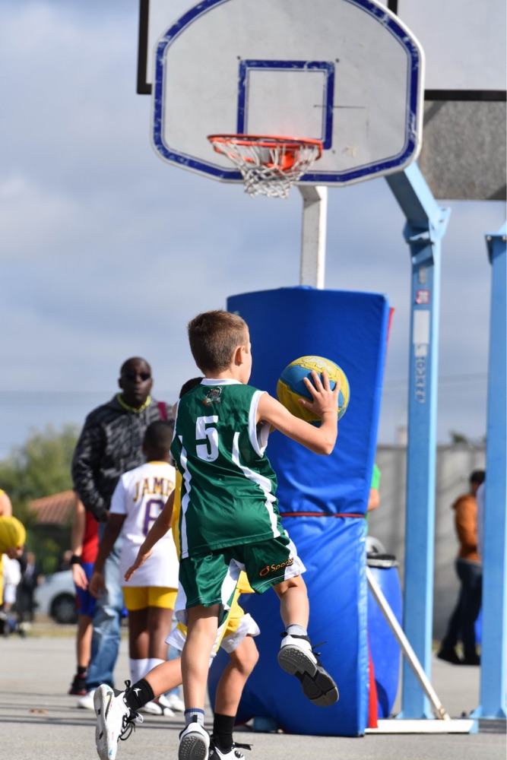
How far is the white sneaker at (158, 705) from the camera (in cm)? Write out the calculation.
Edges: (141, 708), (174, 712)
True size across the line of sight ≈ 21.3 cm
Size in pixels = sqrt((174 - 141)^2 + (712 - 708)^2) = 33 px
Focal length ≈ 2660 px
Distance = focal length * true size / size in pixels = 2660 * 21.3 / 33 = 1716.9 cm
